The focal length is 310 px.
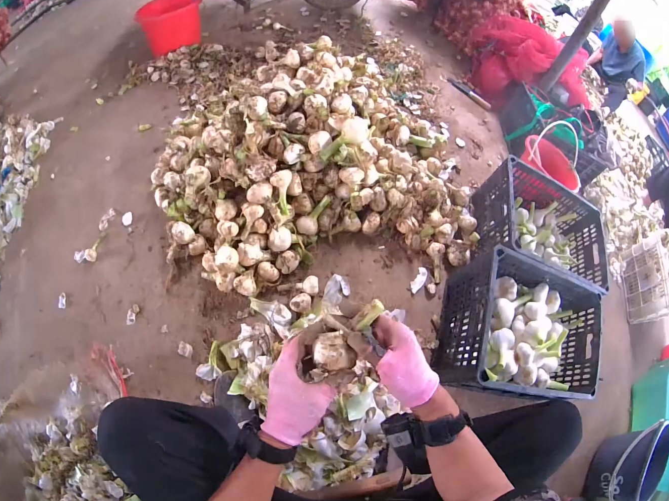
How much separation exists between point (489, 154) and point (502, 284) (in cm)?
62.3

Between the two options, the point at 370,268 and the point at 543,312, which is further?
the point at 370,268

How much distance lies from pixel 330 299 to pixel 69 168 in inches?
40.45

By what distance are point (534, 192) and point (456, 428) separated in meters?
0.795

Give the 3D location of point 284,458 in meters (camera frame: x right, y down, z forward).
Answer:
(-0.053, 0.243, 0.298)

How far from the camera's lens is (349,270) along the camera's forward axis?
2.584 ft

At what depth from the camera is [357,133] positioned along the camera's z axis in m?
0.673

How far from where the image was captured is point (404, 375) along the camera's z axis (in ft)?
1.031

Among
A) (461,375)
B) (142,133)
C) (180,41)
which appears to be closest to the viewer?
(461,375)

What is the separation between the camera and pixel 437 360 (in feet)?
2.348

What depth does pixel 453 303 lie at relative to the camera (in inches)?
29.48

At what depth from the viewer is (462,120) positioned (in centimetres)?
109.2

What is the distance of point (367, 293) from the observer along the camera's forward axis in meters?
0.777

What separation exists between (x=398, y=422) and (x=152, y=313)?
2.096 ft

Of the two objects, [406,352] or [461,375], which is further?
[461,375]

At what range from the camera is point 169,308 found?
2.249ft

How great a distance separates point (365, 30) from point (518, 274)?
4.519 feet

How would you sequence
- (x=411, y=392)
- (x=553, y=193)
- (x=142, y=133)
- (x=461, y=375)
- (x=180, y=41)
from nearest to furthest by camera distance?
(x=411, y=392) < (x=461, y=375) < (x=553, y=193) < (x=142, y=133) < (x=180, y=41)

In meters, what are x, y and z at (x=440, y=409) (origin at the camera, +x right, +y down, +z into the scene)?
(0.127, 0.185, 0.312)

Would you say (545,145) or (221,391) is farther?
(545,145)

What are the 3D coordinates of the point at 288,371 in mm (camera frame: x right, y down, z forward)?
(-50, 136, 327)

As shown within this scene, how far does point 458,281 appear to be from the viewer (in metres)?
0.762

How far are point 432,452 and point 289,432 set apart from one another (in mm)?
176
